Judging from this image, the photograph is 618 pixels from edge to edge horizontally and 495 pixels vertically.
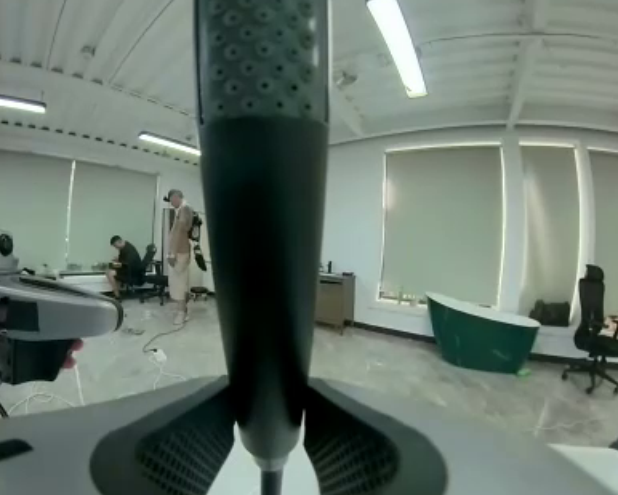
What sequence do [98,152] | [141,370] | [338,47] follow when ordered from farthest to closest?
[98,152]
[338,47]
[141,370]

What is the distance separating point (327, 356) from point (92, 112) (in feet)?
14.984

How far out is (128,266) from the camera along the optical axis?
363.5 centimetres

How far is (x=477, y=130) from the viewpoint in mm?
2887

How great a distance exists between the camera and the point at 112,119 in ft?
8.902

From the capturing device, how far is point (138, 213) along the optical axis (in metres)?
4.260

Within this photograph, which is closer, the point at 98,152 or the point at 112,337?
the point at 112,337

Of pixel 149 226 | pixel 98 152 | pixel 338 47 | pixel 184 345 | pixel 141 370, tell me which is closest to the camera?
pixel 141 370

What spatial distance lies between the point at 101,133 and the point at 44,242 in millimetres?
2230

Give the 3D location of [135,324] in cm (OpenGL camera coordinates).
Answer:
(-225.0, -101.5, -257.4)

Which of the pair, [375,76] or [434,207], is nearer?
[375,76]

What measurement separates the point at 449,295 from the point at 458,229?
0.871 meters

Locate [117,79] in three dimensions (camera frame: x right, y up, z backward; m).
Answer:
(-2.061, 1.962, -1.898)

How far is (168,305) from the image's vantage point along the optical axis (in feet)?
12.042

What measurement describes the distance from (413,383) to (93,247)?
215.32 inches

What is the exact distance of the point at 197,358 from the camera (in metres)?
2.062

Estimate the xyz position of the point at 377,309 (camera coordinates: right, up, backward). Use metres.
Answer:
(1.003, -0.896, -3.465)

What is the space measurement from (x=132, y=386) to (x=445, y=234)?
12.624 feet

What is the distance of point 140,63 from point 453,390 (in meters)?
4.365

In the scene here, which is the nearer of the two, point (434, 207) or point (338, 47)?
point (338, 47)

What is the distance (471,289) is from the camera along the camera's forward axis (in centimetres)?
294.8

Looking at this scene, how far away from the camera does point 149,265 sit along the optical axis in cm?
402.1

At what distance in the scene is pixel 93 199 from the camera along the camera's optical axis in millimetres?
3475
